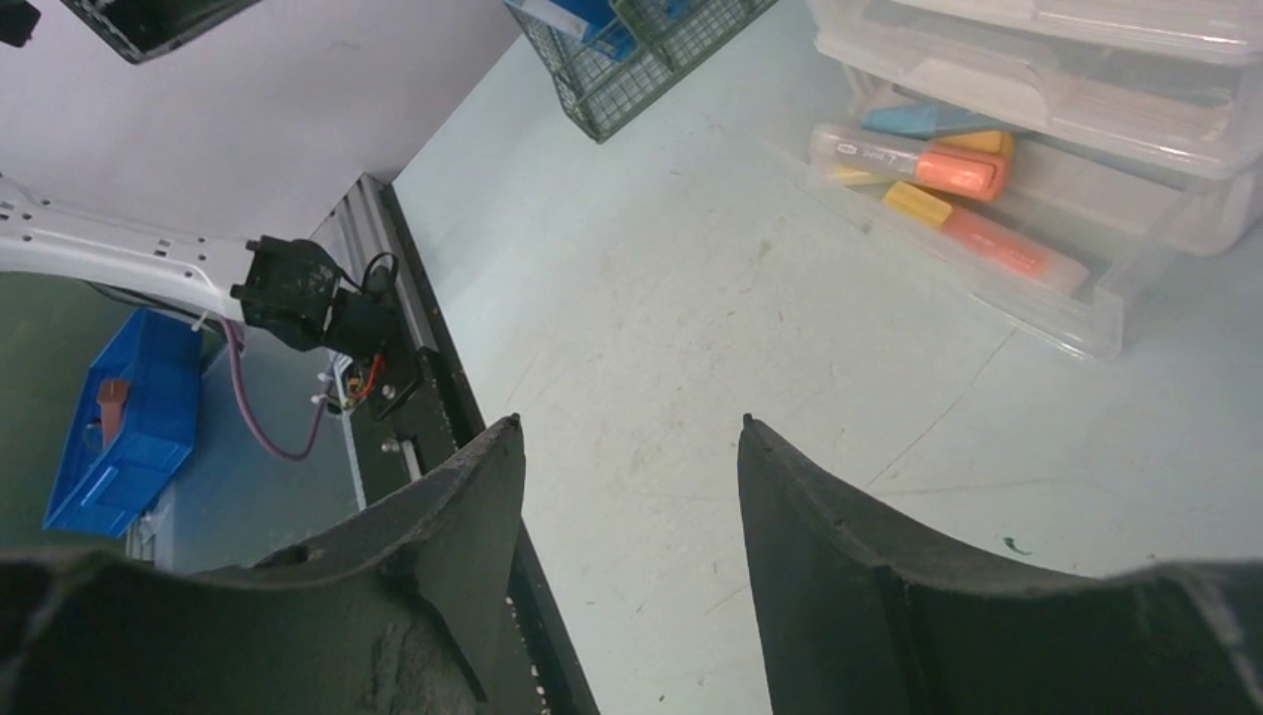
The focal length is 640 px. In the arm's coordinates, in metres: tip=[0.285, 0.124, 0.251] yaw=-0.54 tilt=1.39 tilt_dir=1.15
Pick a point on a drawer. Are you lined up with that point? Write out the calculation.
Drawer: at (1028, 286)
Spot straight below the gripper: (891, 566)
Error right in the picture ~ 0.097 m
Error up in the picture ~ 0.127 m
Picture right, in the arm's axes = (cos(yaw), sin(yaw)) = (cos(-0.54), sin(-0.54)) = (0.858, -0.514)
Picture up, in the arm's axes = (-sin(yaw), cos(yaw)) = (0.514, 0.858)
Move = error right * picture right + error up * picture up = 0.097 * (0.858, -0.514) + 0.127 * (0.514, 0.858) = (0.149, 0.059) m
Target = tip + move = (0.285, 0.124) + (0.149, 0.059) = (0.434, 0.183) m
Distance to move = sqrt(0.149**2 + 0.059**2) = 0.160 m
Lined up (within 0.02 m)? 0.160 >= 0.02, so no
